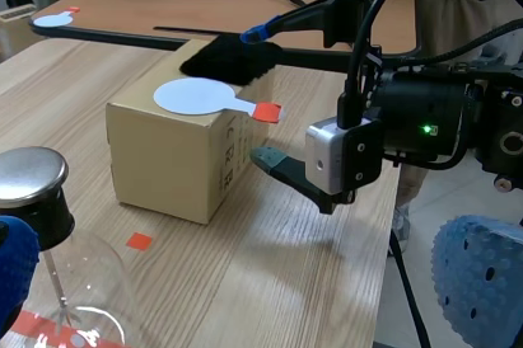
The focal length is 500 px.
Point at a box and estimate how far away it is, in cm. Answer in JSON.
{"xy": [176, 164], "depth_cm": 43.0}
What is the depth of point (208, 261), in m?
0.42
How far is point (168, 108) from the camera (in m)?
0.41
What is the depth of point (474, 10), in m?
1.01
